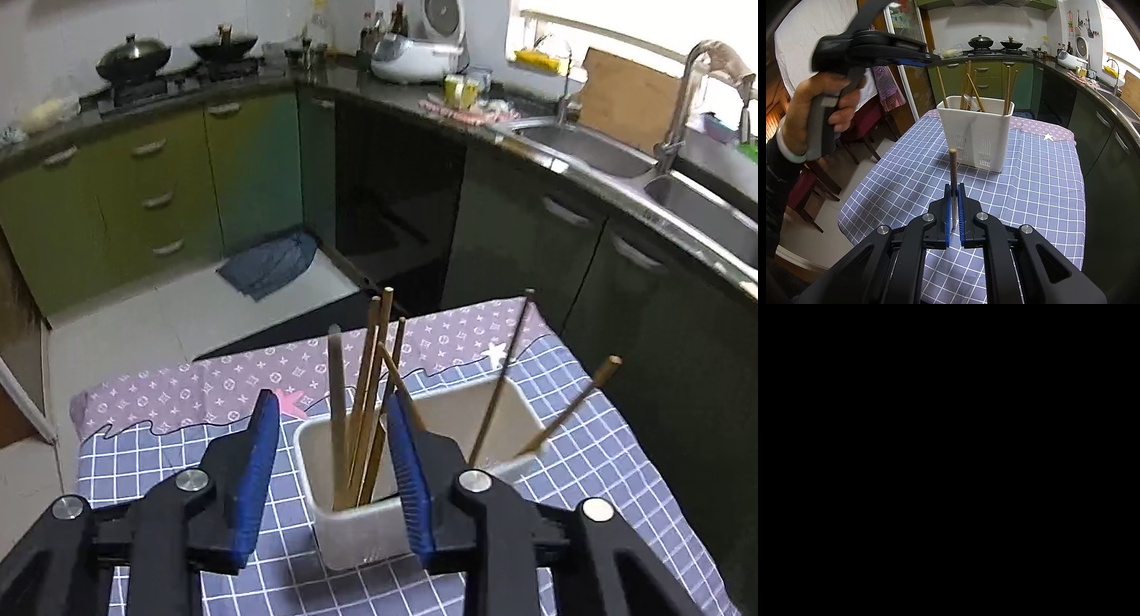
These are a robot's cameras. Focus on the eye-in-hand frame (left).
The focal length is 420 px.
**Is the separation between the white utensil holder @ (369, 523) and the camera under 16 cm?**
no

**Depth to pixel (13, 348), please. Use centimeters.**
94.1 cm

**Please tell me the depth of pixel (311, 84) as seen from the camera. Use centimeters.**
138.8 cm

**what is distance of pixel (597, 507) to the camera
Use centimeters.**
7.2 cm

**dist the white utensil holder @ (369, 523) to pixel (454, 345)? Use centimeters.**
32.0 cm

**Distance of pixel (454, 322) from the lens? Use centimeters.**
53.7 cm

